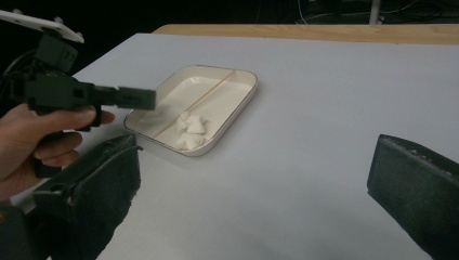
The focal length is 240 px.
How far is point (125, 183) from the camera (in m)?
0.08
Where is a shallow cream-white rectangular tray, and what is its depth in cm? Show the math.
Position in the image: (209, 91)
Opposite edges: (158, 142), (231, 69)
Size in pixels = √((231 − 158)² + (142 − 69)²) = 103 px
Physical size ≈ 14.5 cm
Distance from the camera = focal length × physical size ÷ size in pixels = 240 × 14.5 ÷ 103 = 33.8 cm
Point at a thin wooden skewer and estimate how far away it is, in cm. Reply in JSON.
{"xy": [171, 122], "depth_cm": 31.6}
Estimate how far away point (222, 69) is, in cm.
34.8
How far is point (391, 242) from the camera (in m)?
0.16
